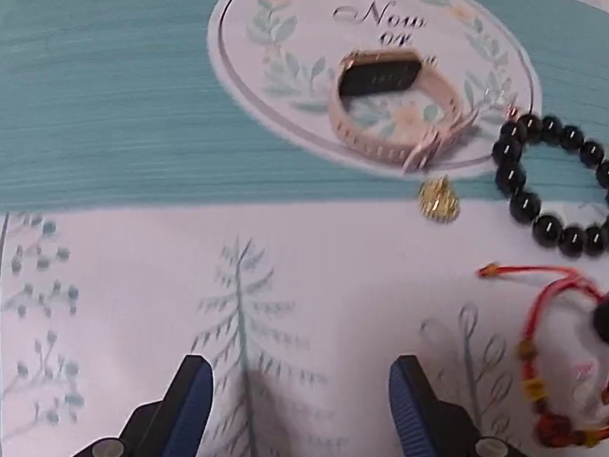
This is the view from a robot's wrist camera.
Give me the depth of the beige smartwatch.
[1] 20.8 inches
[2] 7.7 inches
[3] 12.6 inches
[2]
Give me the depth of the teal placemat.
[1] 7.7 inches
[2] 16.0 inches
[1]
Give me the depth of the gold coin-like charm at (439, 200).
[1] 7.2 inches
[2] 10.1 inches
[1]
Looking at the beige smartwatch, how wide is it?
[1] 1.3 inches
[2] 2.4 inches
[2]
